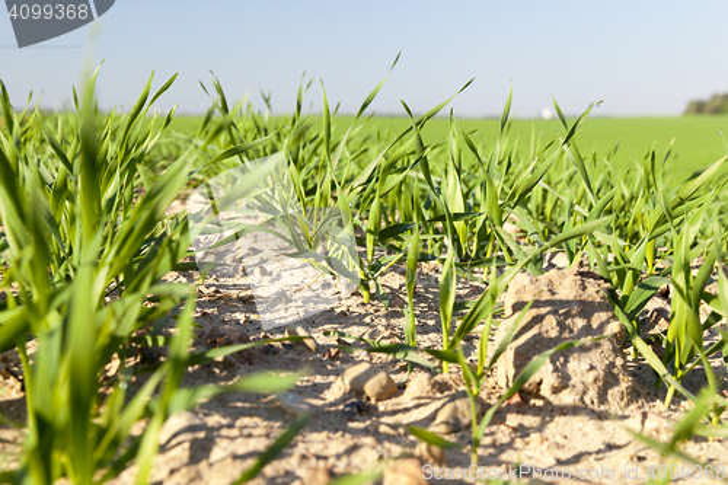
Prompt: What's the as-the-crow-flies distance from the pebble located at (369, 382) to the small stone located at (559, 326)?
a. 17.7 centimetres b. 9.9 centimetres
Response: b

Prompt: Can you tell if the pebble located at (369, 382) is more than 70 centimetres away from the camera?
a. No b. Yes
Response: a

Prompt: Estimate how far point (620, 398) lies from point (545, 293) in the physical scene.
a. 6.1 centimetres b. 3.6 centimetres c. 2.1 centimetres
Response: a

